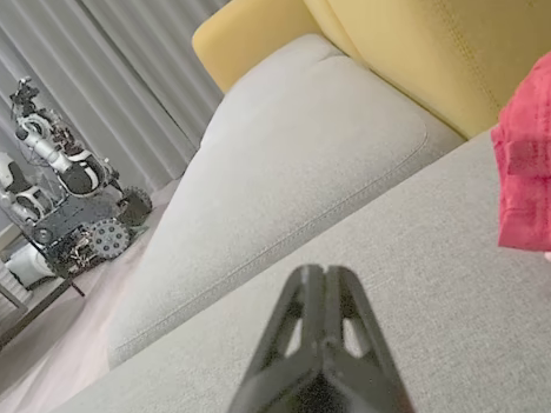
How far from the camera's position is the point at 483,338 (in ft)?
0.889

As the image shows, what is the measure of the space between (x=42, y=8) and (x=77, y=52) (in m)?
0.313

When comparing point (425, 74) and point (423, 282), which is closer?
point (423, 282)

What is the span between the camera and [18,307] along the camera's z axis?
11.088 feet

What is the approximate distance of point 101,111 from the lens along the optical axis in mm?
3918

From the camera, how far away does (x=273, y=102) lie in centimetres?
149.2

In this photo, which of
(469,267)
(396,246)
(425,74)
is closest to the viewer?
(469,267)

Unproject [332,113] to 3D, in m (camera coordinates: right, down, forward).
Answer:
(0.099, -0.158, 0.995)

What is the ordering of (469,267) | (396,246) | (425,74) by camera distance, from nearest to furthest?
(469,267) → (396,246) → (425,74)

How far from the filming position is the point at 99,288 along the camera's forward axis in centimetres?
270.7

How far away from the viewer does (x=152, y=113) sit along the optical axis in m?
3.922

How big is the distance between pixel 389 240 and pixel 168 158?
3.698 meters

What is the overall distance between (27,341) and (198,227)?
2166 millimetres

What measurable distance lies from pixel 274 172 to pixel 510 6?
0.407m

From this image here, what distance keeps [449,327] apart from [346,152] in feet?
1.650

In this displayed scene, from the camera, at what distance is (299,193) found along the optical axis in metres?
0.754

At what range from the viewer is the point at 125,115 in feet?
12.884

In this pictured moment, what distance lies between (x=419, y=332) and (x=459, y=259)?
2.27 inches

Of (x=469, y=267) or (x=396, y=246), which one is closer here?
(x=469, y=267)

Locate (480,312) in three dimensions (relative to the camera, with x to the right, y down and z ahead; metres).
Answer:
(0.105, 0.054, 0.286)

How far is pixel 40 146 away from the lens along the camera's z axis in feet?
9.897

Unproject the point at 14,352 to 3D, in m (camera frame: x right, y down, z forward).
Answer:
(-1.176, 0.664, 2.684)
